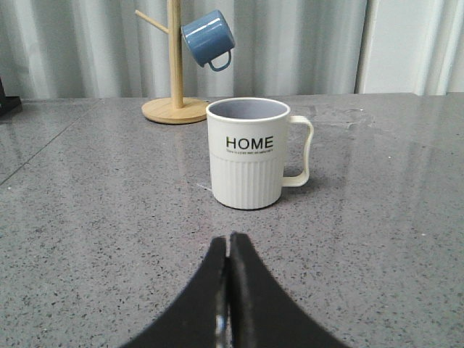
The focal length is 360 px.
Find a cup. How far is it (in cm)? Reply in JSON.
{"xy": [247, 127], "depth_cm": 32.0}
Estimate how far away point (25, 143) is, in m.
0.53
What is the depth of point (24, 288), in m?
0.27
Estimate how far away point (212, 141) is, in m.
0.35
